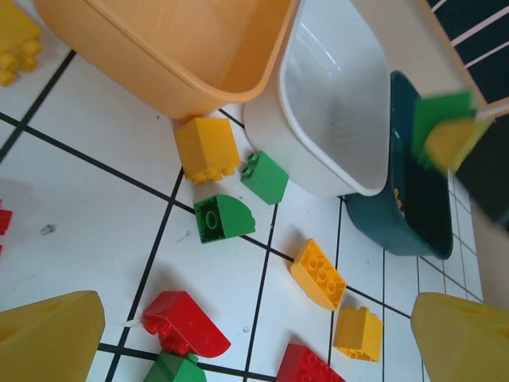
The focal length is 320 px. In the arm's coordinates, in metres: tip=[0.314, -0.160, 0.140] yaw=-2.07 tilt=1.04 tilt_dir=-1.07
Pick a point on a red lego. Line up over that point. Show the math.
Red lego: pixel (173, 317)
Spot straight below the gripper: (106, 307)
Gap right in the picture ~ 0.027 m
Gap up in the picture ~ -0.006 m
Picture right, in the arm's axes = (cos(yaw), sin(yaw)) = (cos(-2.07), sin(-2.07)) = (-0.479, -0.878)
Picture up, in the arm's axes = (-sin(yaw), cos(yaw)) = (0.878, -0.479)
Move = gap right * picture right + gap up * picture up = 0.027 * (-0.479, -0.878) + (-0.006) * (0.878, -0.479) = (-0.018, -0.021) m
Target = tip + move = (0.314, -0.160) + (-0.018, -0.021) = (0.296, -0.181) m
Distance to move = sqrt((-0.018)**2 + (-0.021)**2) = 0.028 m
Lined up before the move (within 0.02 m)? 0.028 >= 0.02, so no
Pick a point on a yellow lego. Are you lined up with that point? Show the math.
Yellow lego: pixel (312, 270)
Spot straight below the gripper: (106, 307)
Gap right in the picture ~ 0.164 m
Gap up in the picture ~ 0.033 m
Picture right, in the arm's axes = (cos(yaw), sin(yaw)) = (cos(-2.07), sin(-2.07)) = (-0.479, -0.878)
Picture up, in the arm's axes = (-sin(yaw), cos(yaw)) = (0.878, -0.479)
Move = gap right * picture right + gap up * picture up = 0.164 * (-0.479, -0.878) + 0.033 * (0.878, -0.479) = (-0.050, -0.160) m
Target = tip + move = (0.314, -0.160) + (-0.050, -0.160) = (0.264, -0.320) m
Distance to move = sqrt((-0.050)**2 + (-0.160)**2) = 0.168 m
Lined up (within 0.02 m)? 0.168 >= 0.02, so no
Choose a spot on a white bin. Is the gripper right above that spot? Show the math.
White bin: pixel (319, 118)
Spot straight below the gripper: (106, 307)
Gap right in the picture ~ 0.214 m
Gap up in the picture ~ 0.218 m
Picture right, in the arm's axes = (cos(yaw), sin(yaw)) = (cos(-2.07), sin(-2.07)) = (-0.479, -0.878)
Picture up, in the arm's axes = (-sin(yaw), cos(yaw)) = (0.878, -0.479)
Move = gap right * picture right + gap up * picture up = 0.214 * (-0.479, -0.878) + 0.218 * (0.878, -0.479) = (0.089, -0.292) m
Target = tip + move = (0.314, -0.160) + (0.089, -0.292) = (0.403, -0.452) m
Distance to move = sqrt(0.089**2 + (-0.292)**2) = 0.305 m
Lined up (within 0.02 m)? 0.305 >= 0.02, so no
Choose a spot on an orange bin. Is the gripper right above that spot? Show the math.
Orange bin: pixel (193, 57)
Spot straight below the gripper: (106, 307)
Gap right in the picture ~ 0.038 m
Gap up in the picture ~ 0.204 m
Picture right, in the arm's axes = (cos(yaw), sin(yaw)) = (cos(-2.07), sin(-2.07)) = (-0.479, -0.878)
Picture up, in the arm's axes = (-sin(yaw), cos(yaw)) = (0.878, -0.479)
Move = gap right * picture right + gap up * picture up = 0.038 * (-0.479, -0.878) + 0.204 * (0.878, -0.479) = (0.161, -0.131) m
Target = tip + move = (0.314, -0.160) + (0.161, -0.131) = (0.475, -0.291) m
Distance to move = sqrt(0.161**2 + (-0.131)**2) = 0.208 m
Lined up (within 0.02 m)? 0.208 >= 0.02, so no
